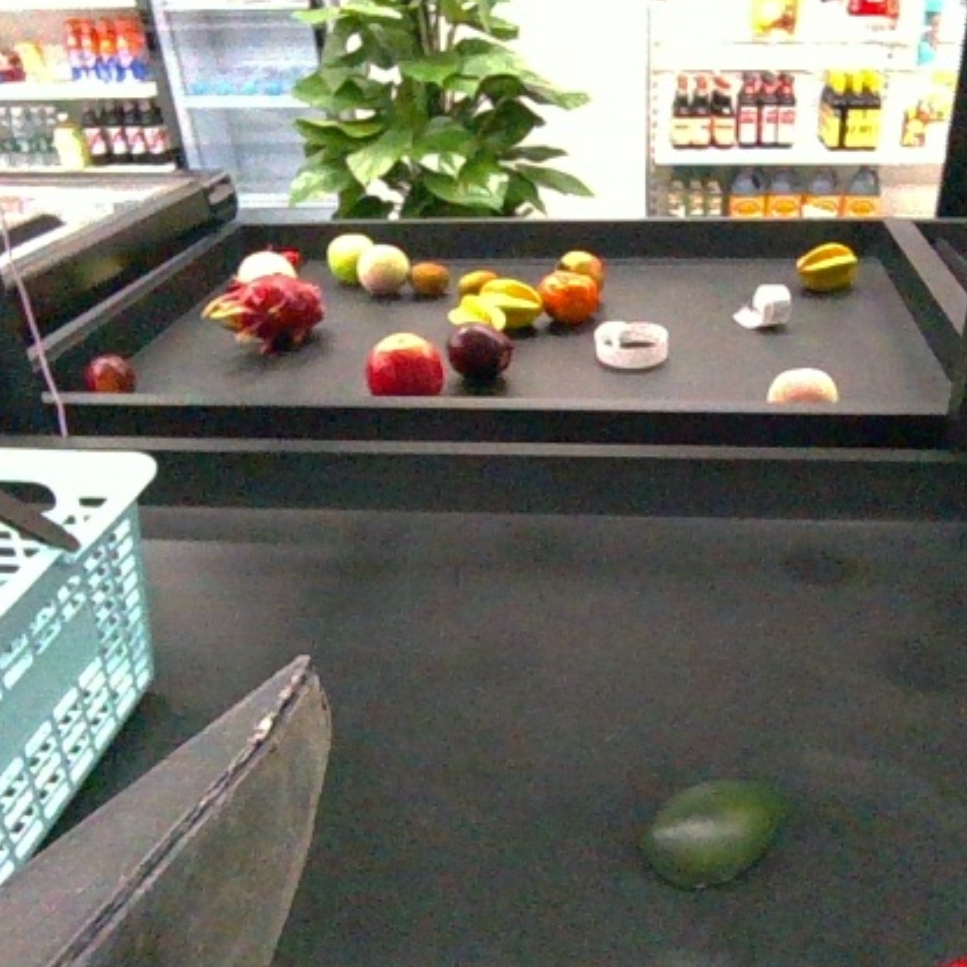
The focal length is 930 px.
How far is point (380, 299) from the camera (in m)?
1.461
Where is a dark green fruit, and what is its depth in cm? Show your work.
Pixel: (711, 830)
Edge pixels: (664, 880), (761, 783)
Size in the image = sqrt((761 - 664)**2 + (880 - 783)**2) = 137 px
Real size ~ 8.4 cm
Distance = focal length * real size / size in the image = 930 * 8.4 / 137 = 57.0 cm
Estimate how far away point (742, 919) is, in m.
0.546
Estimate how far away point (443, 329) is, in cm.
135.0
